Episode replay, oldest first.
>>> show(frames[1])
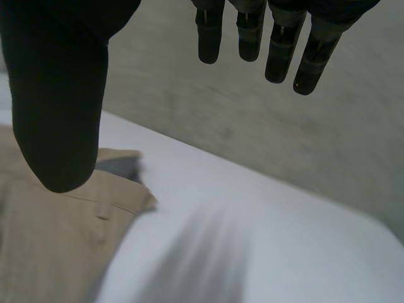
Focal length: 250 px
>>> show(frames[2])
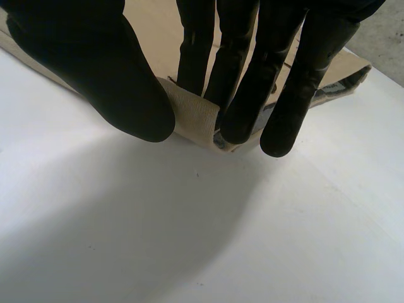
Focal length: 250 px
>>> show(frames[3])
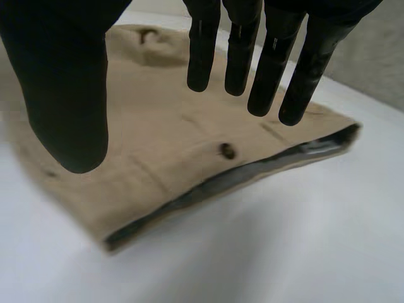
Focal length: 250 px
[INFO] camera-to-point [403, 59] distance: 24in
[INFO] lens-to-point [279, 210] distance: 9in
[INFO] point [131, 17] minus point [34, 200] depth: 21in
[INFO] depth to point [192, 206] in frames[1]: 15in
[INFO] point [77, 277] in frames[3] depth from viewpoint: 6in
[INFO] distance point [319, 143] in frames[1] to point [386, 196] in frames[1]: 9in
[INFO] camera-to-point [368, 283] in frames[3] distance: 7in
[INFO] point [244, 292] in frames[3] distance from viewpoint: 6in
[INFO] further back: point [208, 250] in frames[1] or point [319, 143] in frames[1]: point [319, 143] in frames[1]
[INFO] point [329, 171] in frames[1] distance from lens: 25in
